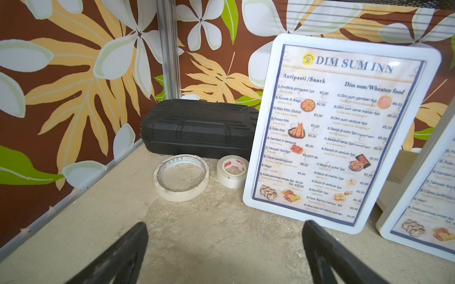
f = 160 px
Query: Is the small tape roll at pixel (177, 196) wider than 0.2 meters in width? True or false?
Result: false
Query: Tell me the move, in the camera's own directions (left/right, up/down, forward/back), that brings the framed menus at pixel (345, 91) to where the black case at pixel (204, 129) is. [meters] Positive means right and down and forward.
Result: [-0.176, +0.034, +0.110]
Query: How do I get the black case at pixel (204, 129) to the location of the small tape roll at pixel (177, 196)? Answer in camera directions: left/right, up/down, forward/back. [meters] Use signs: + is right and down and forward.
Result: [-0.033, +0.098, -0.054]
